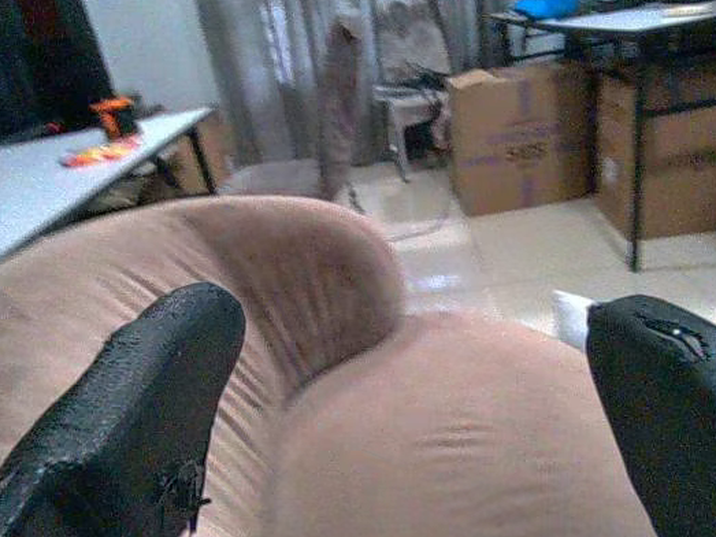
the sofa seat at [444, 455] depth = 65cm
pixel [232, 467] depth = 61cm
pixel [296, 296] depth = 87cm
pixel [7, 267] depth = 62cm
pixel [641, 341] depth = 8cm
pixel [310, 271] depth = 87cm
